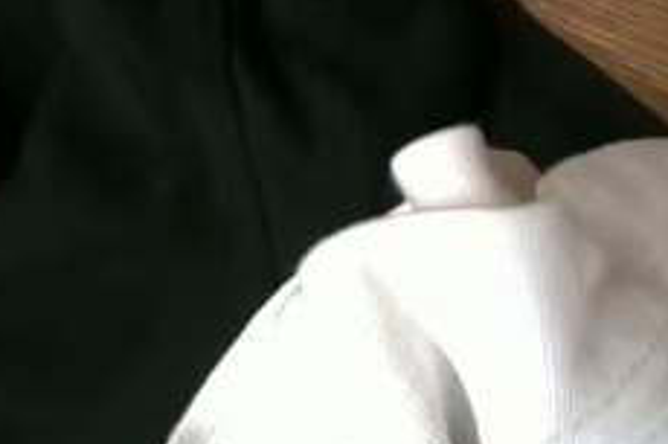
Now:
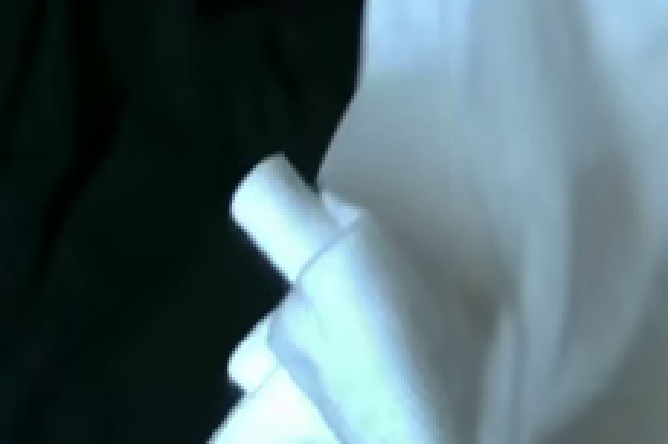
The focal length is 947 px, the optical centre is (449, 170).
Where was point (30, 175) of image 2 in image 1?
out of view
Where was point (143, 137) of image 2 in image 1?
[56, 161]
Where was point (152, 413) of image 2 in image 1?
out of view
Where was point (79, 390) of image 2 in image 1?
out of view
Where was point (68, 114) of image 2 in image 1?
out of view
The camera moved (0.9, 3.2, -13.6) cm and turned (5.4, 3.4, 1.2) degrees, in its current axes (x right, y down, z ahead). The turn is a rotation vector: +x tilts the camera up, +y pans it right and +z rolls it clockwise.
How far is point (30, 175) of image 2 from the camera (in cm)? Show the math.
Same point in image 1: out of view, so can't triangulate
Estimated depth ≈ 33.6 cm
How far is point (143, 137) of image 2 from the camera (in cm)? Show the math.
Same point in image 1: (56, 161)
Lens distortion: small
With the camera's turn undone = (56, 161) rotated by (-5.4, -3.4, -1.2) degrees = (-13, 261)
Parallax in x = -13 − 143 = -156 px
Pixels from centre = -13 − 449 = -462 px
Depth = (focal length × move right − pixels from centre × move ahead) / parallax = (947 × 0.9 − (-462) × (-13.6)) / (-156) = (852.3 − 6283.2) / (-156) = -5430.9 / (-156) = 34.8 cm
